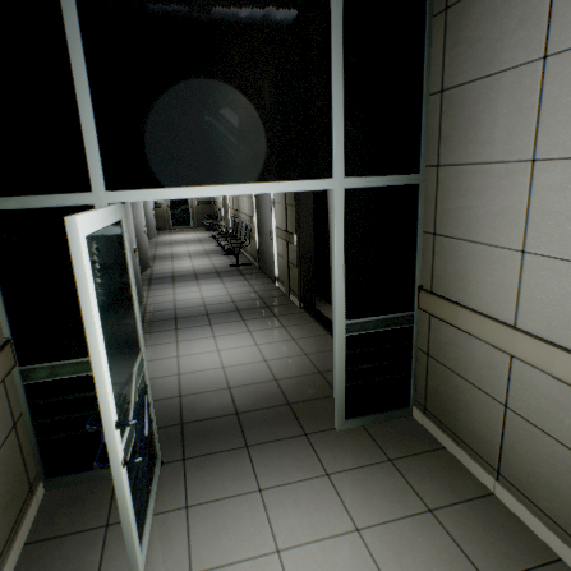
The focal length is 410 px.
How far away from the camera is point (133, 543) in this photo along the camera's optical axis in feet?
6.96

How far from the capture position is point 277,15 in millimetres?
2590

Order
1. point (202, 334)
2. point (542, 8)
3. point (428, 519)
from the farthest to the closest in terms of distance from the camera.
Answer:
point (202, 334)
point (428, 519)
point (542, 8)

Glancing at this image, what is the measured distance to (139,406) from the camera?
211cm

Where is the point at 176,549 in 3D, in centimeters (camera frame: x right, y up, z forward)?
(-65, -157, 239)

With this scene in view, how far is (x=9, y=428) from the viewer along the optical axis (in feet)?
8.19

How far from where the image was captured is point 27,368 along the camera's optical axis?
267cm

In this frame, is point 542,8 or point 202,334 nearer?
point 542,8

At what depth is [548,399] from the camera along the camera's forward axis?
2262 mm

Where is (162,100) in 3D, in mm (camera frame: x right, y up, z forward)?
(-764, 1147, 2525)

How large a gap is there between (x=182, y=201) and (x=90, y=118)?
16.3m

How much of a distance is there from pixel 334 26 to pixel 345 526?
3168 millimetres

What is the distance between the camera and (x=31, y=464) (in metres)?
2.76

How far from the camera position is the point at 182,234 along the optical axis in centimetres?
1643

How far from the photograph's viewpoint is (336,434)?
3398mm

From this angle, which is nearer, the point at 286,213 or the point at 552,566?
the point at 552,566

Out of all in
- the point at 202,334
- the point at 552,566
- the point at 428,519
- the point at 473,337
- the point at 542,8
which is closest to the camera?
the point at 542,8

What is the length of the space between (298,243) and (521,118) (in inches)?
168

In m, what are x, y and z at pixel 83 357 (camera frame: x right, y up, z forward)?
(-1.39, -0.49, 2.76)

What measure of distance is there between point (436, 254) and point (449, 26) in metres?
1.50

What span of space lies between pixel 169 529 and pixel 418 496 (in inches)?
64.1

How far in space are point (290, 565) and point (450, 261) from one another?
2.18 m

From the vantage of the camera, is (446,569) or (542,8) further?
(446,569)
